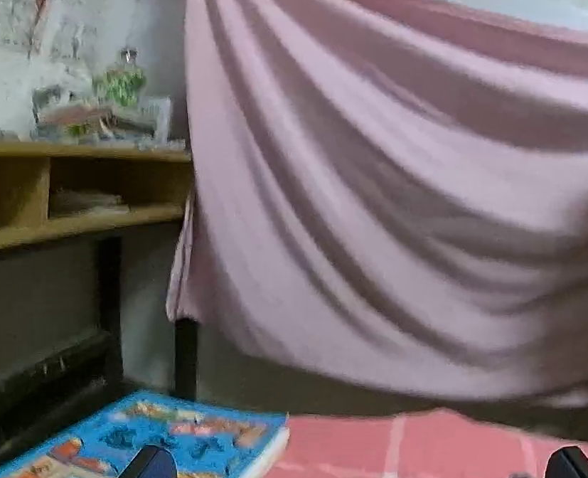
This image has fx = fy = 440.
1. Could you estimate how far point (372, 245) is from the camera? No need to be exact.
approx. 0.96 meters
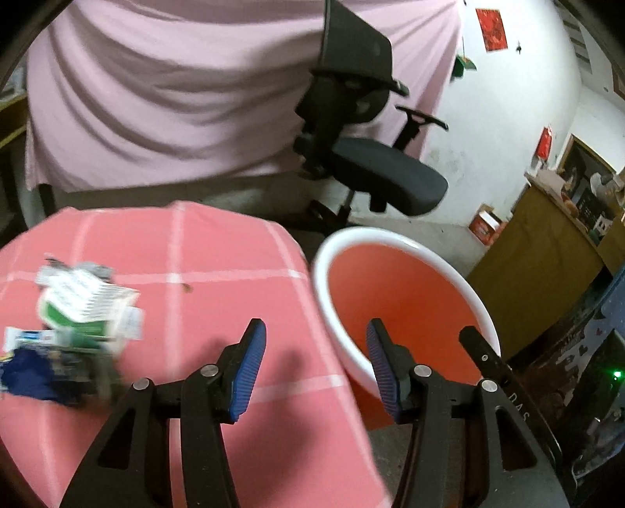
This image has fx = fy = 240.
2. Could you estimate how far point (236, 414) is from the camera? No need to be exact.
approx. 0.06 meters
